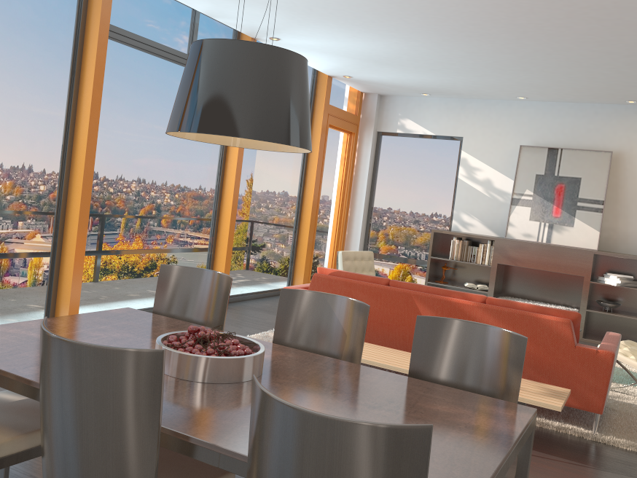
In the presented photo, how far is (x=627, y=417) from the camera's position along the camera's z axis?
500 centimetres

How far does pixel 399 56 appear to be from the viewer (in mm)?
7400

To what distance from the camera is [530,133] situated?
9.20 meters

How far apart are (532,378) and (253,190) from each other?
14.9 ft

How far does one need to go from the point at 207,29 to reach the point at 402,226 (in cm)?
460

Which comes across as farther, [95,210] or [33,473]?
[95,210]

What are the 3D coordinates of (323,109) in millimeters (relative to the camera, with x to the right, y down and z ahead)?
(77, -1833, 9106)

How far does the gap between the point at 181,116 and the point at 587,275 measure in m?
7.16

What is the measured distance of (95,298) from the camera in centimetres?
607

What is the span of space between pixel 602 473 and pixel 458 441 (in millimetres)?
2318

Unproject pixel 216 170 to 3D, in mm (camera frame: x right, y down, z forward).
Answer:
(-1172, -795, 7432)

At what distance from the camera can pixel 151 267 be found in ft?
22.0

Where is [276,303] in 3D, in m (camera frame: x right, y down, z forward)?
(-0.54, 0.83, 8.34)

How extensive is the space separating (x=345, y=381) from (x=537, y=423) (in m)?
2.60

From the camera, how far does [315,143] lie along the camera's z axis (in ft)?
30.1

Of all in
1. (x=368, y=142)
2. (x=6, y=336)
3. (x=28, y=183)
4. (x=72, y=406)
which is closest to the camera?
(x=72, y=406)

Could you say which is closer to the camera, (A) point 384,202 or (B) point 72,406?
(B) point 72,406

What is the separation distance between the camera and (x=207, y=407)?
2110 millimetres

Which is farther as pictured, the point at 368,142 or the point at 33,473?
the point at 368,142

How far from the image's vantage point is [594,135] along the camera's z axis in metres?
8.81

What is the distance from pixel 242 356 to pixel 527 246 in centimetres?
687

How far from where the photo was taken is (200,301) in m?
3.51

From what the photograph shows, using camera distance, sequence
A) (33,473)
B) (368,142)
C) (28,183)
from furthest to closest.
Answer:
(368,142) → (28,183) → (33,473)
